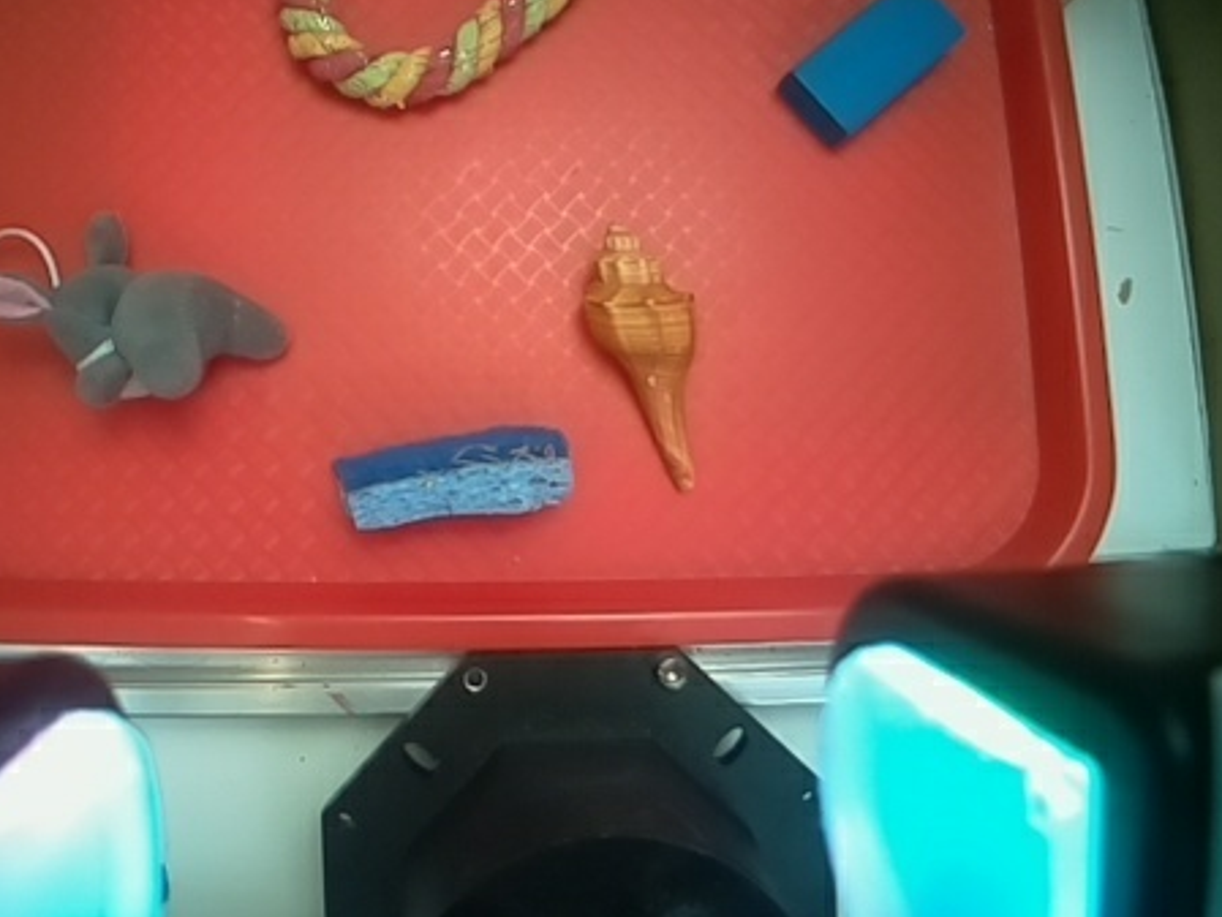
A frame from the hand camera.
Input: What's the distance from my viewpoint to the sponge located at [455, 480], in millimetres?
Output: 278 millimetres
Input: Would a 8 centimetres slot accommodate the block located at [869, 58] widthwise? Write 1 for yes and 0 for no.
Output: 1
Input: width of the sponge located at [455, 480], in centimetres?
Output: 2.5 centimetres
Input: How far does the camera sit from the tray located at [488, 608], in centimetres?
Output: 27.9 centimetres
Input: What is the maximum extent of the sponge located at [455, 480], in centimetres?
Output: 7.2 centimetres
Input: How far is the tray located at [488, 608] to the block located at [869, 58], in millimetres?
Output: 225 millimetres
